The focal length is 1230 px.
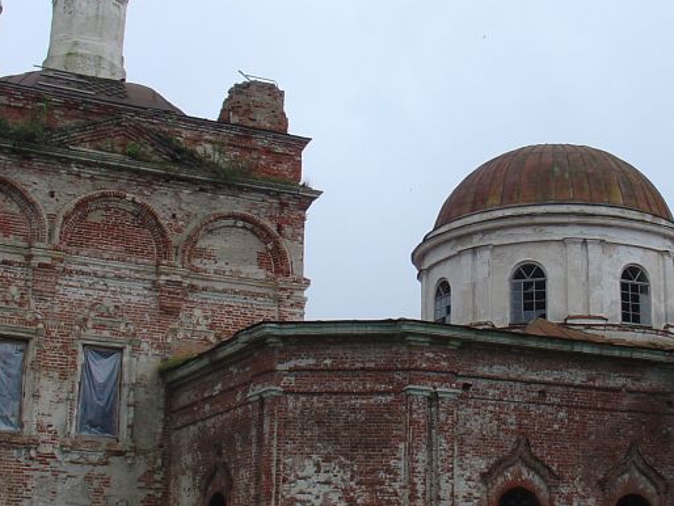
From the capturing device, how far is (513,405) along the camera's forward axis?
1772 centimetres

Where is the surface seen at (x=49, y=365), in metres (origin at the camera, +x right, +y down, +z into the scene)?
(-4.68, 1.83, 20.55)

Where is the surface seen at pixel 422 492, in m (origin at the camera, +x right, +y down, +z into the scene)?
(1.17, 3.26, 16.72)

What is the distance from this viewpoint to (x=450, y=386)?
17.2 metres

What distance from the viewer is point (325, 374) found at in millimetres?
17369

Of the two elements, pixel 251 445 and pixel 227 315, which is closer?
pixel 251 445

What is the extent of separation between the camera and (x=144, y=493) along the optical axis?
2064 centimetres

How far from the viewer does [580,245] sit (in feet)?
80.4

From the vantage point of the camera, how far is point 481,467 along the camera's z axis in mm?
17267

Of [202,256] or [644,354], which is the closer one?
[644,354]

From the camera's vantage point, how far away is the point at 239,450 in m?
18.2

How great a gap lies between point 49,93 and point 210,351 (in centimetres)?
581

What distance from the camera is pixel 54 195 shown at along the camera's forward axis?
69.7ft

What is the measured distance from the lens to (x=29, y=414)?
66.4 ft

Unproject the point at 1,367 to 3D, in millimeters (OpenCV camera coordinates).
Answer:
(-5380, 1850, 20374)

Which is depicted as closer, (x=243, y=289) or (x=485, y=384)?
(x=485, y=384)

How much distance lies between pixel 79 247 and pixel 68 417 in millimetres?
2886

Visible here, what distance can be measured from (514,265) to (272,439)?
9288 millimetres

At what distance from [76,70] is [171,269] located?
5.13m

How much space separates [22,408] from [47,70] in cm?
708

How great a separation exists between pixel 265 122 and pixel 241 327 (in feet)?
13.3
